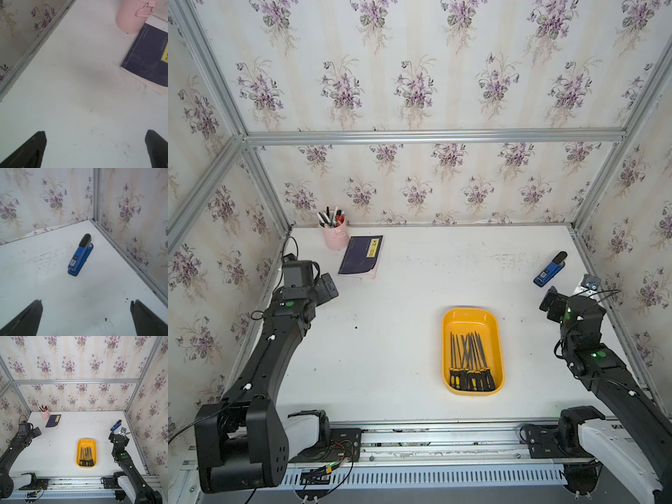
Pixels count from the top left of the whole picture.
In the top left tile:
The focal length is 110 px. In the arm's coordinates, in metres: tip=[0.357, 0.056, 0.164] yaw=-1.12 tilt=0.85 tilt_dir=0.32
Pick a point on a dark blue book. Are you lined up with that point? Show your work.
Dark blue book: pixel (152, 56)
Where the gripper would land if it went straight down: (86, 125)
Offset right in the picture ≈ 0.191 m
Offset up in the picture ≈ 0.176 m
Picture right, in the arm's axes = (cos(yaw), sin(yaw)) = (cos(-1.12), sin(-1.12)) = (0.436, -0.900)
Picture up, in the arm's axes = (-sin(yaw), cos(yaw)) = (0.900, 0.436)
Move = offset right × picture right + offset up × picture up = 0.191 × (0.436, -0.900) + 0.176 × (0.900, 0.436) = (0.242, -0.095) m
New position = tip + move = (0.357, 0.056) + (0.242, -0.095) = (0.599, -0.039) m
Length of the move = √(0.242² + (-0.095)²) = 0.260 m
Lined up (within 0.02 m)? 0.260 ≥ 0.02, so no
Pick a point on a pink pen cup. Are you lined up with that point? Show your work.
Pink pen cup: pixel (134, 11)
Where the gripper would land if it went straight down: (86, 125)
Offset right in the picture ≈ 0.118 m
Offset up in the picture ≈ 0.266 m
Picture right, in the arm's axes = (cos(yaw), sin(yaw)) = (cos(-1.12), sin(-1.12)) = (0.436, -0.900)
Picture up, in the arm's axes = (-sin(yaw), cos(yaw)) = (0.900, 0.436)
Move = offset right × picture right + offset up × picture up = 0.118 × (0.436, -0.900) + 0.266 × (0.900, 0.436) = (0.291, 0.010) m
New position = tip + move = (0.357, 0.056) + (0.291, 0.010) = (0.648, 0.066) m
Length of the move = √(0.291² + 0.010²) = 0.291 m
Lined up (within 0.02 m)? 0.291 ≥ 0.02, so no
